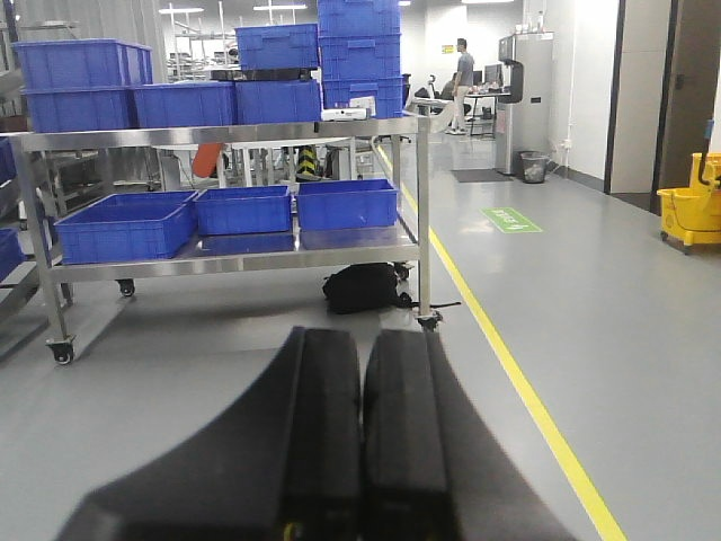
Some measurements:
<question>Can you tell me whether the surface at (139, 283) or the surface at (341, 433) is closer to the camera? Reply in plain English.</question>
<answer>Pretty sure it's the surface at (341, 433).</answer>
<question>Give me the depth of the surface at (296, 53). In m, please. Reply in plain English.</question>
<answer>Approximately 2.04 m.</answer>
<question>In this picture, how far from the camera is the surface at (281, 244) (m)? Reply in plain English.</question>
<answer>2.20 m from the camera.</answer>
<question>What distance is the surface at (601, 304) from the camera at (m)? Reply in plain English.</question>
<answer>Depth: 2.46 m.</answer>
